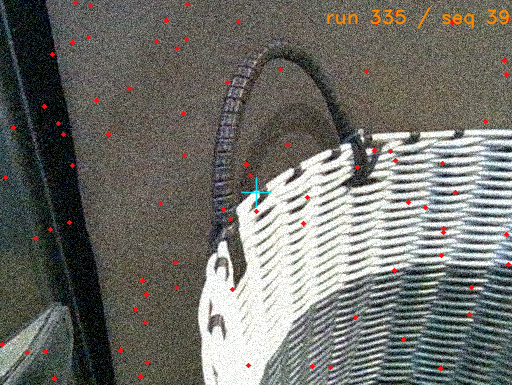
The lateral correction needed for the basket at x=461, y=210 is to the right.
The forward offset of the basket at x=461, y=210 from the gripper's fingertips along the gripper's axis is 28.3 cm.
